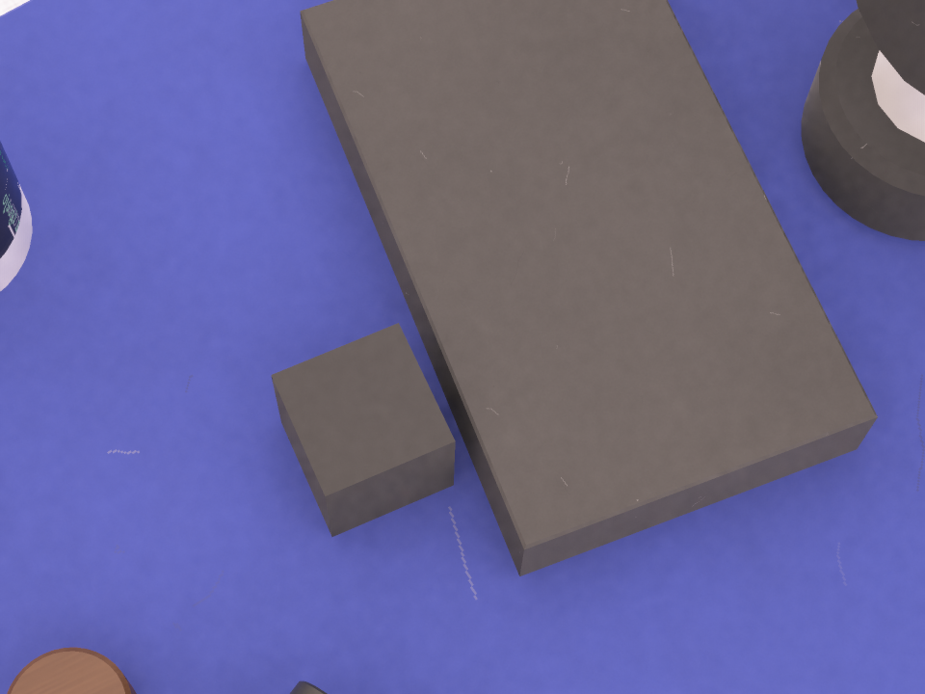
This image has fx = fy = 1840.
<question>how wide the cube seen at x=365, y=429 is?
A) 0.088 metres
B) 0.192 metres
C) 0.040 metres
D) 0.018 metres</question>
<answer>C)</answer>
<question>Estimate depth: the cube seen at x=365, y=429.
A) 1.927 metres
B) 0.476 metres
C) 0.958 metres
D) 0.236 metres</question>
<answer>B)</answer>
